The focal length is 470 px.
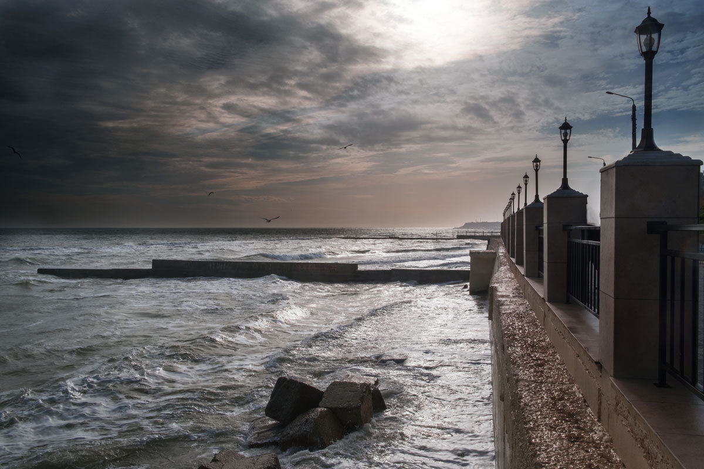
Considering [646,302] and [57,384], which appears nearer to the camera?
[646,302]

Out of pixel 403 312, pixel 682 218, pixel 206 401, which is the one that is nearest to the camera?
pixel 682 218

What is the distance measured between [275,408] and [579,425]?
4.53 meters

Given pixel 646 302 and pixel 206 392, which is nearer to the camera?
pixel 646 302

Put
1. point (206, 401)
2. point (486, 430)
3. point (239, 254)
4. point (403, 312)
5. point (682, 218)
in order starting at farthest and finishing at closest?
point (239, 254) → point (403, 312) → point (206, 401) → point (486, 430) → point (682, 218)

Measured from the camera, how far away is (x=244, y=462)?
4922 mm

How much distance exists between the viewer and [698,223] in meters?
2.69

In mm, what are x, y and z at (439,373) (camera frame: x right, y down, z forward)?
(1572, 2514, 8539)

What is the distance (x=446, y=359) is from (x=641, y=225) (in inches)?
278

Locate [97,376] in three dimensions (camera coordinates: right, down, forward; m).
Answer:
(-4.87, 2.72, 9.05)

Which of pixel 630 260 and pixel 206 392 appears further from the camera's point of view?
pixel 206 392

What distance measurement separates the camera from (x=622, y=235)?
115 inches

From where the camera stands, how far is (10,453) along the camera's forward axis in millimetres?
6109

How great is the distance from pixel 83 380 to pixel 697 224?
9721mm

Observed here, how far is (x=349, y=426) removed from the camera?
6.30 meters

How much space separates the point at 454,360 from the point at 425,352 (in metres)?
0.84

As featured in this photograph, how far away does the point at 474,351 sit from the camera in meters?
9.95

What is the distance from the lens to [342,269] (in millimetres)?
26016

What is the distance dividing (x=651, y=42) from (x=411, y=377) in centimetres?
660

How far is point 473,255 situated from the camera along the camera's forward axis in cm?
1820

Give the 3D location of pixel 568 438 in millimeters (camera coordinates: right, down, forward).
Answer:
(1216, 1147, 2654)

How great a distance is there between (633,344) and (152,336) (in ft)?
39.5

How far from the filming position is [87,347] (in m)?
11.4
